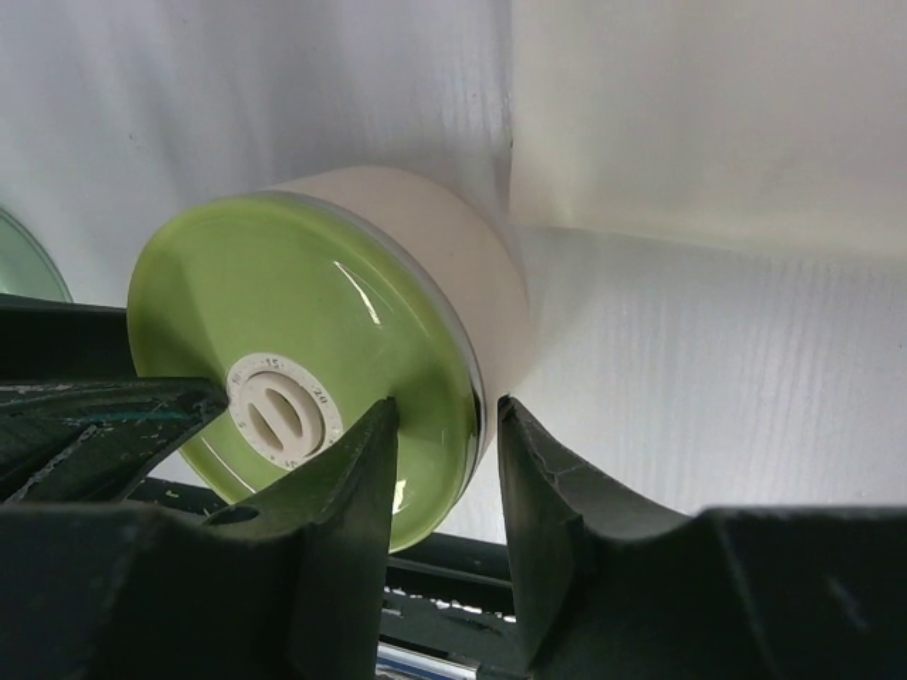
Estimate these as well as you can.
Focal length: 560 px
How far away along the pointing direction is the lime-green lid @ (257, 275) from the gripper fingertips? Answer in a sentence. Along where the gripper points, the separation between its tips and the lime-green lid @ (257, 275) is 1.0 inches.
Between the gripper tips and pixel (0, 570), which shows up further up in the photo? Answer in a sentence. The gripper tips are further up in the photo.
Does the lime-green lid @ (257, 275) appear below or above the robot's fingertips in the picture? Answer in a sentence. The lime-green lid @ (257, 275) appears above the robot's fingertips in the picture.
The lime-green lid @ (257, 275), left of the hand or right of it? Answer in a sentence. Horizontally, the lime-green lid @ (257, 275) is offset from the gripper to the left.
